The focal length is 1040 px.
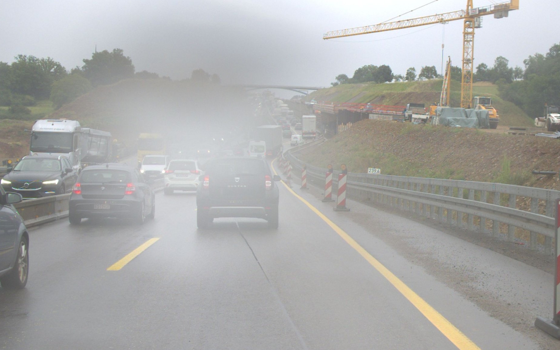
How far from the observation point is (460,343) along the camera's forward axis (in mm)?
8927

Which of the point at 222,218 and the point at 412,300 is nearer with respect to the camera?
the point at 412,300

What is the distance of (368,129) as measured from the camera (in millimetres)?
41134

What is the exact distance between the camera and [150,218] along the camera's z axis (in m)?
23.6

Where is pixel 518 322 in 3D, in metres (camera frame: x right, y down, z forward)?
(2.13, 1.30, 9.24)

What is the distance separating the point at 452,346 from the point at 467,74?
2407 mm

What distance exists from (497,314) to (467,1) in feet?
9.06

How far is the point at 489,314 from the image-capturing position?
9219mm

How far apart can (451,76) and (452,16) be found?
0.53 metres

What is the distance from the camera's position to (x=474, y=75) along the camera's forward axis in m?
9.20

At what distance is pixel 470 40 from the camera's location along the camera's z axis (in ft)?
30.6

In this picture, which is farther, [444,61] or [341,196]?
[341,196]

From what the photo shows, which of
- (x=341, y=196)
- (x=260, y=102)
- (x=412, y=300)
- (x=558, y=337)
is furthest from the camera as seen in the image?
(x=341, y=196)

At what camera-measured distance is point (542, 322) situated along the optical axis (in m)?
9.09

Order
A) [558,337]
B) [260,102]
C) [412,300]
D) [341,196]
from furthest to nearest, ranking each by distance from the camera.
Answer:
[341,196] → [260,102] → [412,300] → [558,337]

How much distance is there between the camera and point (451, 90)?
9.25 meters

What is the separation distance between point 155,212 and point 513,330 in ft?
49.0

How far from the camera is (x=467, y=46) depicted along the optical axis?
30.3 feet

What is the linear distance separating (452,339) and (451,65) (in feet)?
7.93

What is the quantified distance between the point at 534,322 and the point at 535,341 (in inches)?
6.8

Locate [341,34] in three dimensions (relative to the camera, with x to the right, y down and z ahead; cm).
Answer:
(243, -550, 4089)

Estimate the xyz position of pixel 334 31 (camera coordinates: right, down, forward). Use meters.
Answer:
(2.16, -5.63, 40.88)
